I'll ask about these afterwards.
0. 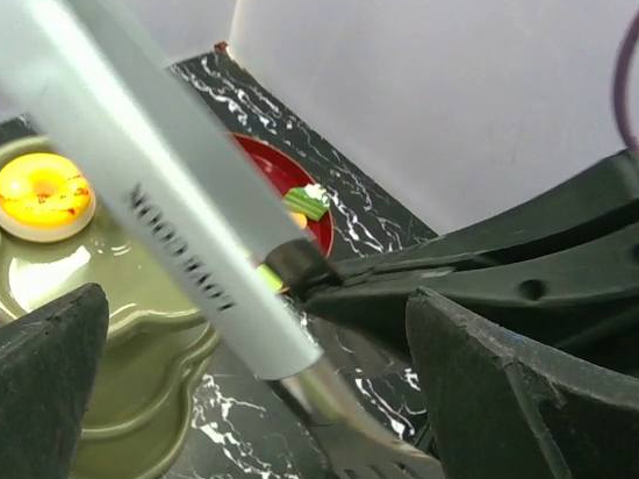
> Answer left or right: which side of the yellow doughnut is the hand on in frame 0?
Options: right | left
right
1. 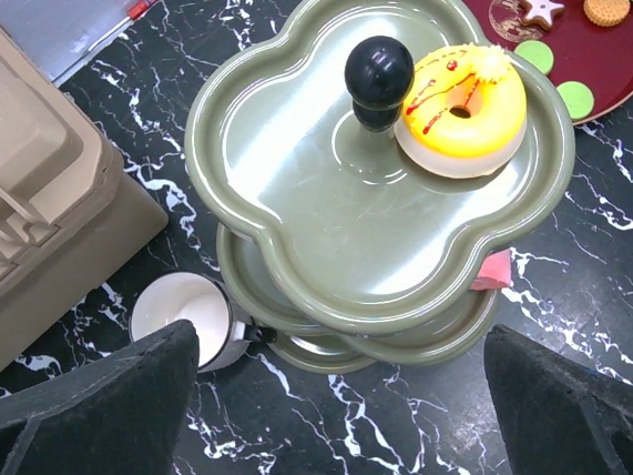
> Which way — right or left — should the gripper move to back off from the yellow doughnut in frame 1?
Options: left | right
left
